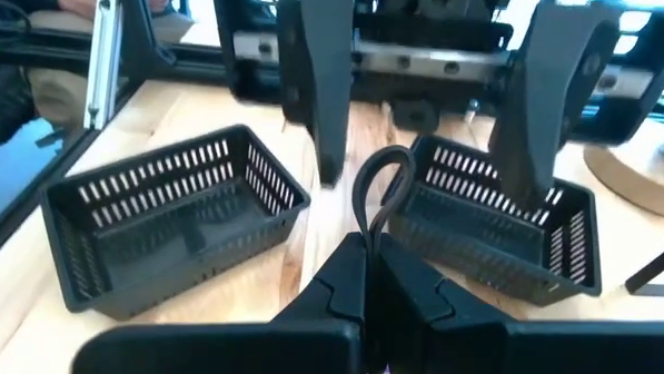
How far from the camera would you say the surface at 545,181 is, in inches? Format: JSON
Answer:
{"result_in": 3.6}
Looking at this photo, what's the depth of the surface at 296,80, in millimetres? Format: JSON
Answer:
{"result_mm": 150}
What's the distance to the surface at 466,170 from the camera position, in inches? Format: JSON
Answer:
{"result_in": 13.2}
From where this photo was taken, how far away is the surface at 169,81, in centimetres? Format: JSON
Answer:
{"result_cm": 46.3}
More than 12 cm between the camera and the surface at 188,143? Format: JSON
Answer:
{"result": true}
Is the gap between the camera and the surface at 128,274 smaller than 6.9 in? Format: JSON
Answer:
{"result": false}
